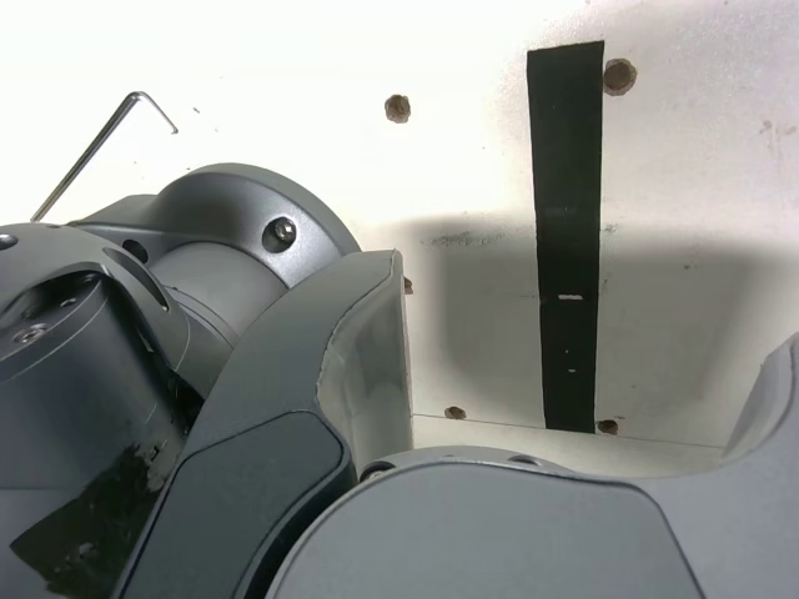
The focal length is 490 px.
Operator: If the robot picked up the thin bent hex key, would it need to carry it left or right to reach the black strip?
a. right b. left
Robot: a
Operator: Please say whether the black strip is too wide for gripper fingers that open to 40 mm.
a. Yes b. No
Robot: b
